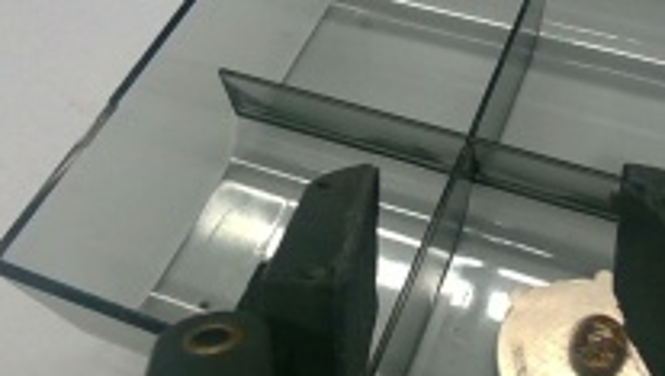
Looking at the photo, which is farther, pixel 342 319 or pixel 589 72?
pixel 589 72

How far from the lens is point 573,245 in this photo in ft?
0.48

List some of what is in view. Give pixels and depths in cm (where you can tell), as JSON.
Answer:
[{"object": "dark bead", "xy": [605, 345], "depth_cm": 13.4}, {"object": "clear smoky plastic organiser box", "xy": [126, 165]}]

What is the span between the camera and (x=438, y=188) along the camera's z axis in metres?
0.16

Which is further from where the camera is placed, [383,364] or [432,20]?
[432,20]

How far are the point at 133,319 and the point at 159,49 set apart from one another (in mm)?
56

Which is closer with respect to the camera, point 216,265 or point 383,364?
point 383,364

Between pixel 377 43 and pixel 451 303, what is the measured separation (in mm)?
80

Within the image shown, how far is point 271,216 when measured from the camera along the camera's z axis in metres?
0.17

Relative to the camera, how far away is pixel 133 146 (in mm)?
143

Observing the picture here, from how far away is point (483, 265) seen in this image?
5.96 inches

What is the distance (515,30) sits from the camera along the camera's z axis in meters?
0.16

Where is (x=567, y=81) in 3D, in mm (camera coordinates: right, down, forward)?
(61, -28, 176)

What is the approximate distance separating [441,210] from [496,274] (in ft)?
0.08

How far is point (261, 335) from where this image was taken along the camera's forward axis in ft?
0.22

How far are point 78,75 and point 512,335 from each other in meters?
0.14

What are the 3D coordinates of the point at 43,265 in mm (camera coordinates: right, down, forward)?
(-49, 13, 129)

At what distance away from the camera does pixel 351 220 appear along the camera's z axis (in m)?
0.08
